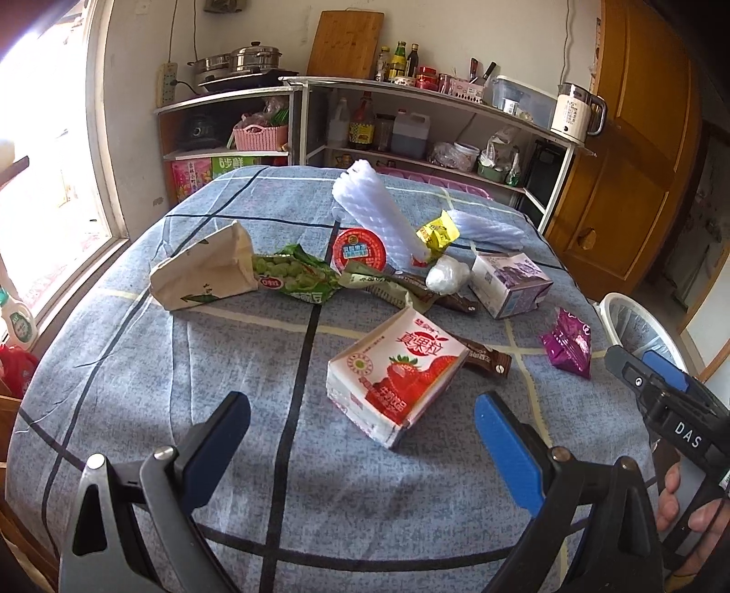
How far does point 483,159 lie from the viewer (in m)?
1.04

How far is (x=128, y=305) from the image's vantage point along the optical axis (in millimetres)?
187

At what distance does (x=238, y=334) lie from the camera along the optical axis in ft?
0.62

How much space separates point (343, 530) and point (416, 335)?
117 mm

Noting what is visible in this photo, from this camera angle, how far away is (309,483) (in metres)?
0.12

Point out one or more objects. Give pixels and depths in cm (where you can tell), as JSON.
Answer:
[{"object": "beige paper bag", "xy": [205, 273], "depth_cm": 19.8}, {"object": "bright window", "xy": [41, 159]}, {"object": "green snack wrapper", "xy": [292, 276], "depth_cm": 20.2}, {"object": "strawberry milk carton", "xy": [394, 376], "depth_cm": 14.5}, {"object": "red cup lid", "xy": [358, 251], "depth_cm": 23.0}, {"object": "yellow wrapper", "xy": [437, 234], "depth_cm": 26.5}]

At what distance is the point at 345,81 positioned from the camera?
2.248 feet

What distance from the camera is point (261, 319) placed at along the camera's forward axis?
0.659 feet

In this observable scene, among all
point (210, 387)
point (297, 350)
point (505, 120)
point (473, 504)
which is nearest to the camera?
point (473, 504)

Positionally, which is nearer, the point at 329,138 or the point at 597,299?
the point at 329,138

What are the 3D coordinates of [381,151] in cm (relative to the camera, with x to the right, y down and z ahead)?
(9.4, -74.1, 112.6)

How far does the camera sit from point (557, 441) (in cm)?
14.5

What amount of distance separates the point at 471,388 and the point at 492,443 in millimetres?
93

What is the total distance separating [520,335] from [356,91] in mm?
1247

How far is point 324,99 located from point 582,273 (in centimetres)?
151.0

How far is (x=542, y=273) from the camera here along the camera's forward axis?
231 mm

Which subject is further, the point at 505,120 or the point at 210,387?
the point at 505,120

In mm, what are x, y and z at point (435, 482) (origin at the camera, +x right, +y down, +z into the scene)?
(40, 91, 127)
